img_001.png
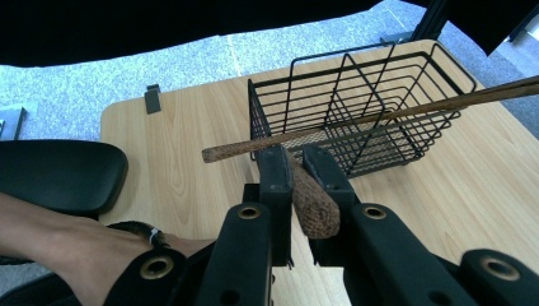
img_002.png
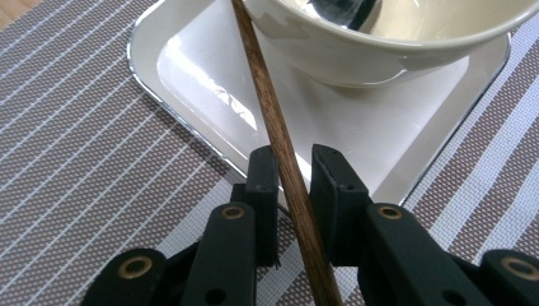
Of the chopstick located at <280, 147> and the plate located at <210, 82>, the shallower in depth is the chopstick.
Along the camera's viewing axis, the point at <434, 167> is 0.138 m out.
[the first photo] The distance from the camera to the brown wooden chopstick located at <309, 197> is 0.077 m.
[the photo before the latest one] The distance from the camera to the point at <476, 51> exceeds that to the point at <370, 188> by 1.128 m.
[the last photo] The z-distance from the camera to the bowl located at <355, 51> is 0.085 m.
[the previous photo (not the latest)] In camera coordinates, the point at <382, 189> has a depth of 0.350 m.
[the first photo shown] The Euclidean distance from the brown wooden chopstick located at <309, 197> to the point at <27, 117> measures 1.563 m.
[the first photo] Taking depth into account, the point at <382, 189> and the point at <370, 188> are 0.016 m apart.
